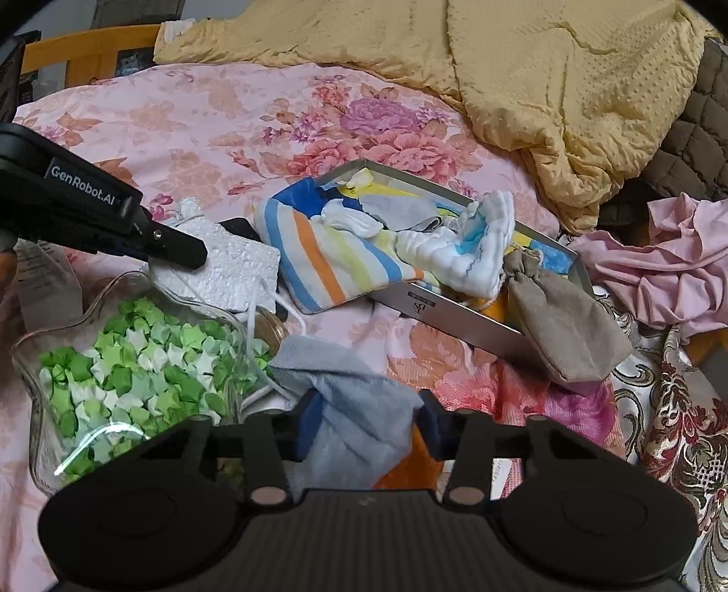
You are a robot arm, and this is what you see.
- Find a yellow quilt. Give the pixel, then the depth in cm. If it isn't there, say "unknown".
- (546, 82), 56 centimetres
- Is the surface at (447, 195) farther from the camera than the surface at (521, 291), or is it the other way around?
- the surface at (447, 195)
